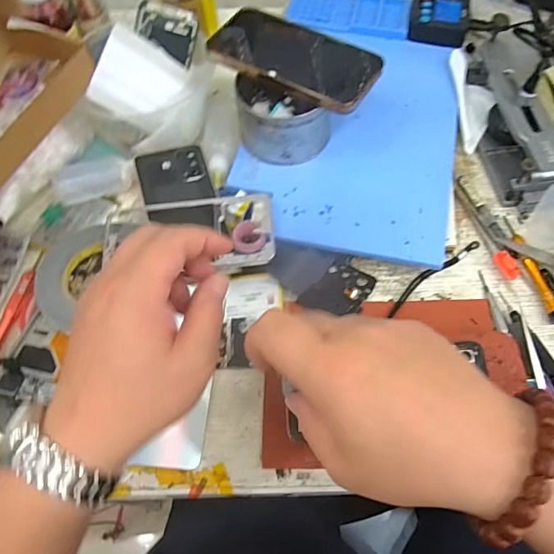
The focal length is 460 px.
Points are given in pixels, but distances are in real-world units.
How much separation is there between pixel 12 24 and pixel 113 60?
0.312 feet

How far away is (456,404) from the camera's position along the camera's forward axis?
206 millimetres

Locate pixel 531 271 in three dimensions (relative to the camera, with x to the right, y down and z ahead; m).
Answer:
(0.244, -0.003, 0.430)

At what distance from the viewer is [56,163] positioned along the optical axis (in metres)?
0.498

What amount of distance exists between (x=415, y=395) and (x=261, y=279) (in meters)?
0.249

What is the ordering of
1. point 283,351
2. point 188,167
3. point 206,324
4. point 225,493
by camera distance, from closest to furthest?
point 283,351 → point 206,324 → point 225,493 → point 188,167

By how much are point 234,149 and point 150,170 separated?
0.290 feet

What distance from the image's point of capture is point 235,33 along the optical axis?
73.3cm

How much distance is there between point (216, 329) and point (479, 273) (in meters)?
0.285

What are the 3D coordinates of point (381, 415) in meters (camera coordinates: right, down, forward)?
(0.049, 0.065, 0.206)

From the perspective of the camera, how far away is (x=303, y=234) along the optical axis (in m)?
0.443

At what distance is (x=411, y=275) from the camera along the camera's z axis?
44.1cm

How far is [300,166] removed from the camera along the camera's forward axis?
488mm

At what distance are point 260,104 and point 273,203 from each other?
10.8 centimetres

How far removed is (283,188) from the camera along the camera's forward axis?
1.558 feet

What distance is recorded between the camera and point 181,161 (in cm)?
50.4

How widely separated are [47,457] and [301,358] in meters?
0.144

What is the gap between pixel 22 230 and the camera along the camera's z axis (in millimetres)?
487

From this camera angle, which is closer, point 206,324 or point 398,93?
point 206,324

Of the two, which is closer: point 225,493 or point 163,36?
point 225,493

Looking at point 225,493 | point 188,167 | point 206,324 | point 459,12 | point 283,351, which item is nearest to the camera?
point 283,351

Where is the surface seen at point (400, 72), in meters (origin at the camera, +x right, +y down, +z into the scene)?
(0.144, -0.230, 0.542)

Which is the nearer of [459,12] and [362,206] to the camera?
[362,206]
